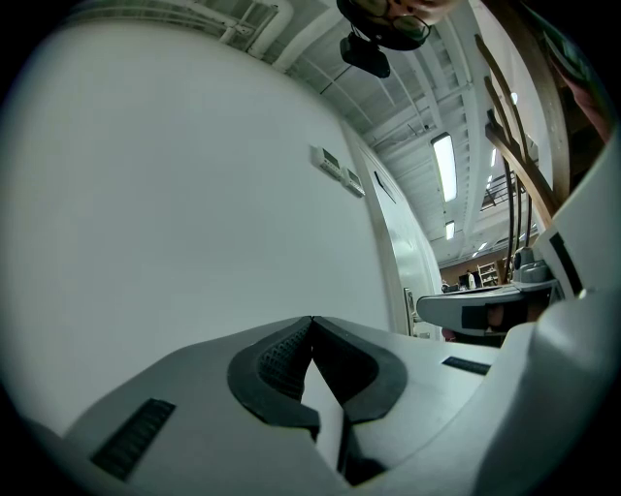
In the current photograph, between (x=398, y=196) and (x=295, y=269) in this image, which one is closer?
(x=295, y=269)

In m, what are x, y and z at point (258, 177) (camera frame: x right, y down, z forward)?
(-0.080, -0.107, 0.204)

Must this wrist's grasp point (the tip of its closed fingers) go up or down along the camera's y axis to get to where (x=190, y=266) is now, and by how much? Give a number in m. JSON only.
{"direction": "up", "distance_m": 0.035}

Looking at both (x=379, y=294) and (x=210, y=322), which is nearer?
(x=210, y=322)

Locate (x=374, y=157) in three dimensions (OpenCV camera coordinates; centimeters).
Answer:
(50.9, -72.7, 101.5)

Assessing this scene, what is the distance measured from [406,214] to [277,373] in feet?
4.71

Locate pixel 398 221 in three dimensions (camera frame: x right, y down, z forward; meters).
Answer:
(0.548, -0.164, 0.830)

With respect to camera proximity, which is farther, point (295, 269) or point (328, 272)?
point (328, 272)

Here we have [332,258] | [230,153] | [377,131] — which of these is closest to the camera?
[230,153]

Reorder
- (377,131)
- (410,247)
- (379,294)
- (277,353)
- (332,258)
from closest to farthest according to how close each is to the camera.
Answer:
(277,353)
(332,258)
(379,294)
(410,247)
(377,131)

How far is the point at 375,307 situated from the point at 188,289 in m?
0.36

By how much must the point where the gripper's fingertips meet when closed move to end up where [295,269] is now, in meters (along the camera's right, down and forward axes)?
(-0.029, -0.022, 0.090)

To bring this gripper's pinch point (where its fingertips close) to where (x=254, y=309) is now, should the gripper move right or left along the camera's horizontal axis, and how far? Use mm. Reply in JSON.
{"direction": "left", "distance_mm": 68}

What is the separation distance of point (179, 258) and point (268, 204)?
0.13m

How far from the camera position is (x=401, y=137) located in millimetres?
1179

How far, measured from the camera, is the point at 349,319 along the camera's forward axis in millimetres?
243

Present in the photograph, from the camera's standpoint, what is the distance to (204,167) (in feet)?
0.49

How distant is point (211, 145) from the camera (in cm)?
16.2

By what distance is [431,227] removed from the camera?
325.1 cm

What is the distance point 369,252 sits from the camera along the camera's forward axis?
37.7cm

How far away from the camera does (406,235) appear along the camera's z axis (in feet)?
2.83

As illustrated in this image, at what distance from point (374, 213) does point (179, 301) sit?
546 mm

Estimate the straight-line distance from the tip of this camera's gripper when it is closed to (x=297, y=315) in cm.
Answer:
8.0

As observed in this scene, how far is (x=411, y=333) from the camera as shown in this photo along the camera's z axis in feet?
1.50

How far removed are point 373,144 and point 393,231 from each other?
991 mm

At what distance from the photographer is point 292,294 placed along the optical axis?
0.18 metres

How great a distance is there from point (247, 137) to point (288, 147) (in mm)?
98
